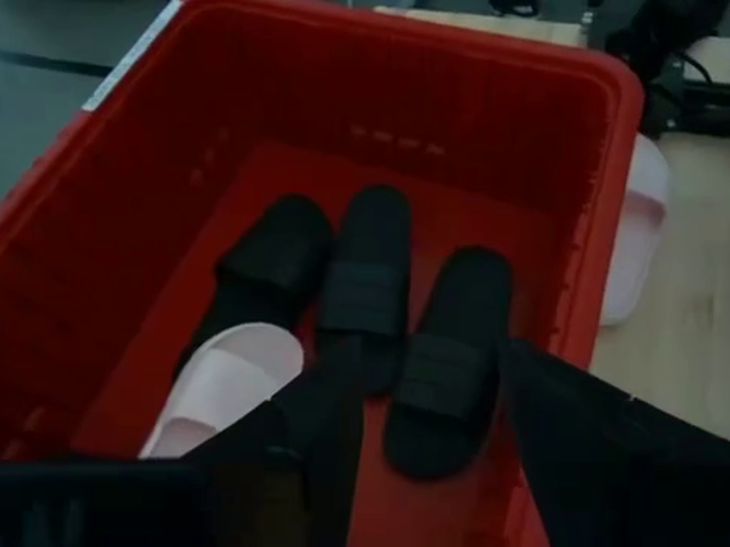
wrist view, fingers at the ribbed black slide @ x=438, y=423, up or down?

down

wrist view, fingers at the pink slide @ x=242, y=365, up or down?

down

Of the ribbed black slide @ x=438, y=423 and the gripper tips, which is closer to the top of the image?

the gripper tips

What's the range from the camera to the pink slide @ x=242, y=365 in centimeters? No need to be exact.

44 cm

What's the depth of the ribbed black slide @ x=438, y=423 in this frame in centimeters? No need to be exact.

43 cm

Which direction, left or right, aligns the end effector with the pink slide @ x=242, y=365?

left

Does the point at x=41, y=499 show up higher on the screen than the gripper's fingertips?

no

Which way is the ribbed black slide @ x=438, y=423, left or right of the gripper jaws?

right

